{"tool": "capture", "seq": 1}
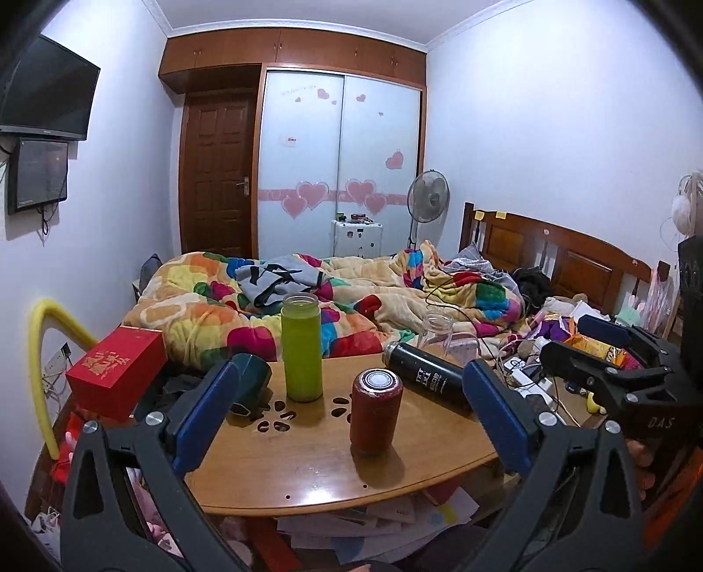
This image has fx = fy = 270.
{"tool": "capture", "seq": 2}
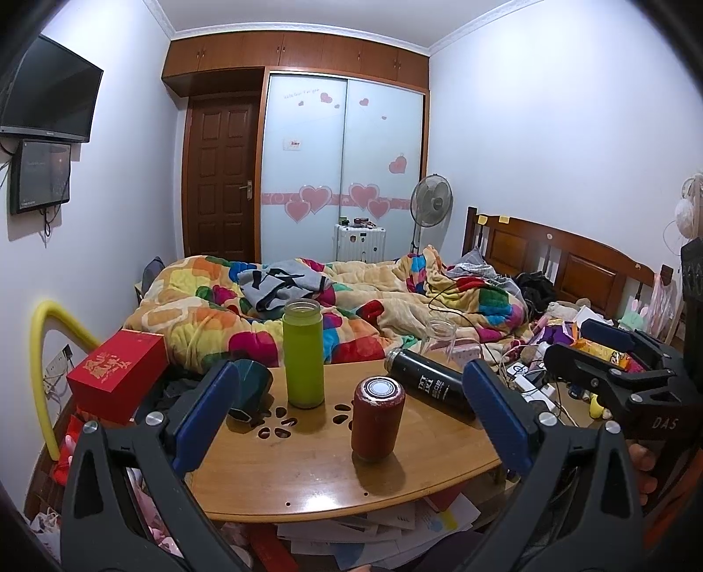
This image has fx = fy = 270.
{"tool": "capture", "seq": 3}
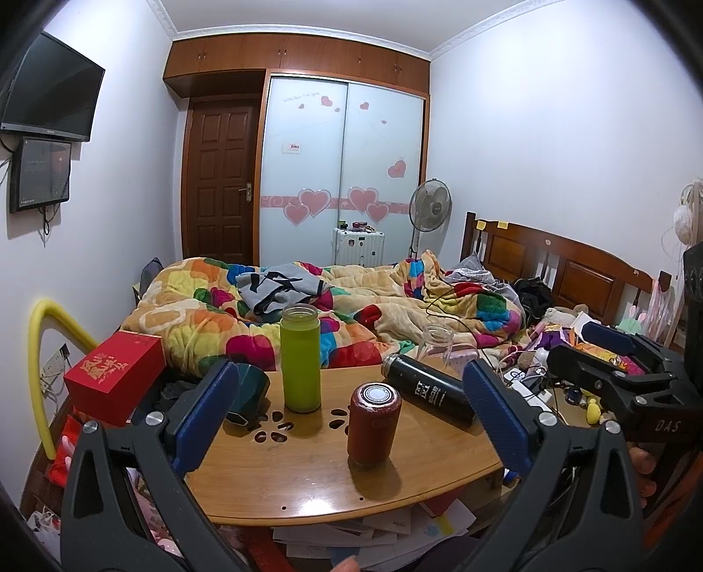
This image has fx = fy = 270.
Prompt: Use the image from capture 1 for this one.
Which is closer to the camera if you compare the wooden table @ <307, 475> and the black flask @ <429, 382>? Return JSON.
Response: {"estimate": "wooden table"}

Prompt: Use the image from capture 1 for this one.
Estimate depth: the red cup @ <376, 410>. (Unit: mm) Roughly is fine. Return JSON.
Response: {"estimate_mm": 293}

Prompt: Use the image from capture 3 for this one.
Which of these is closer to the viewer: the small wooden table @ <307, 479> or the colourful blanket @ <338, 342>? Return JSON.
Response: {"estimate": "small wooden table"}

